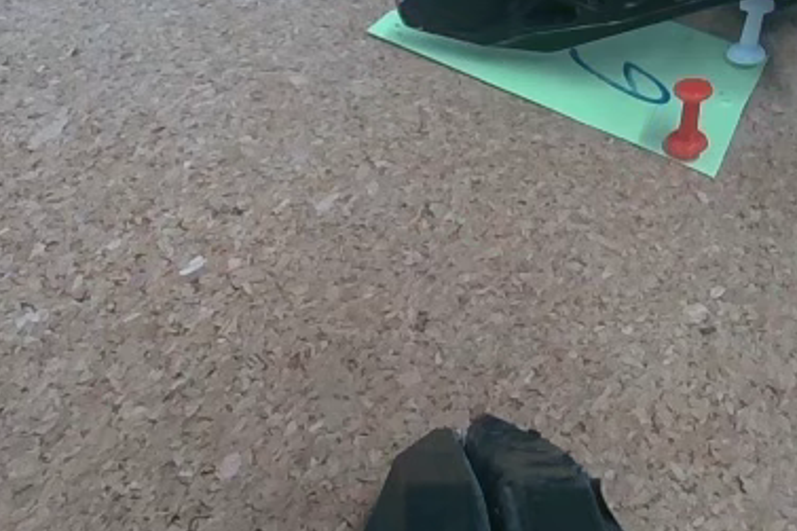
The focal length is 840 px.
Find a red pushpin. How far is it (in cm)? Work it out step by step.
Position in the image: (690, 117)
Endpoints: (684, 159), (691, 79)
Size in pixels = sqrt((691 - 684)^2 + (159 - 79)^2) = 80 px
Physical size: about 1.4 cm
Depth = focal length * physical size / size in pixels = 840 * 1.4 / 80 = 14.7 cm
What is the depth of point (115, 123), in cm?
14.4
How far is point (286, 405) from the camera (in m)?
0.11
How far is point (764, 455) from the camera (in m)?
0.11
